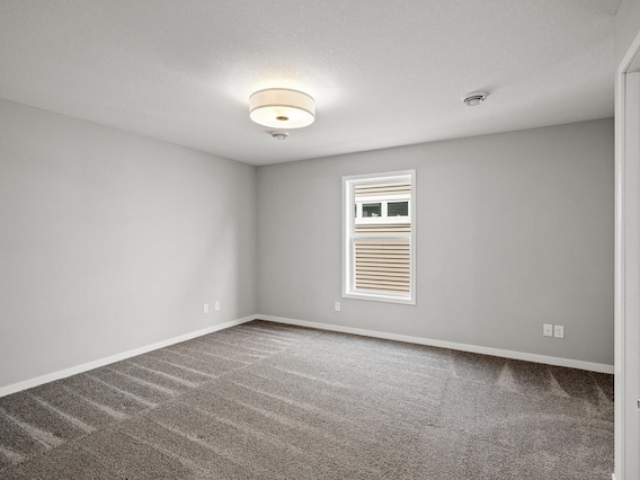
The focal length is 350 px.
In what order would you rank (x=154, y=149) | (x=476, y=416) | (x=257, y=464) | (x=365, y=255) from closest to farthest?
1. (x=257, y=464)
2. (x=476, y=416)
3. (x=154, y=149)
4. (x=365, y=255)

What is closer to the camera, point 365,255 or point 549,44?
point 549,44

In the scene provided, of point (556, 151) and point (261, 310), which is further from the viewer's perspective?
point (261, 310)

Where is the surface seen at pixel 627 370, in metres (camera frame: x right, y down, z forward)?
(1.43, 0.61, 1.67)

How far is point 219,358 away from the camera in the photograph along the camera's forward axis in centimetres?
385

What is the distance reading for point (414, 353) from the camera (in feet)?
13.3

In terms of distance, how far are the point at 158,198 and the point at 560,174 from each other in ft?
14.6

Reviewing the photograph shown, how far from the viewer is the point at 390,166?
4.64m

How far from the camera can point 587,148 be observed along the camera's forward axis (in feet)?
11.6

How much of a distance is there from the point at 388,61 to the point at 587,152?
252 cm

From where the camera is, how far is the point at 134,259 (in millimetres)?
3989

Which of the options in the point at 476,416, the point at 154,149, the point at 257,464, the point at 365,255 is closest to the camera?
the point at 257,464

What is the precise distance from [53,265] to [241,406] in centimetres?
222

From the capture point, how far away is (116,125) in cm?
370

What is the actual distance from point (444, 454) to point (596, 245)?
106 inches

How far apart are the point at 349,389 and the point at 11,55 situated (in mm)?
3472

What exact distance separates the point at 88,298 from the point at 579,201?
16.6ft

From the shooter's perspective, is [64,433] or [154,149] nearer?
[64,433]

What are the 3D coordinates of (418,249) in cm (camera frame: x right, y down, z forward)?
(123, 12, 445)

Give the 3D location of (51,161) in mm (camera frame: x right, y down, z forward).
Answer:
(-2500, -728, 3274)

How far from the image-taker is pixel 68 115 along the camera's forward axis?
11.1 feet

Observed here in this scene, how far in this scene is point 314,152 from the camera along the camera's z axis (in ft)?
16.0

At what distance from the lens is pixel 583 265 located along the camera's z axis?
3573 millimetres
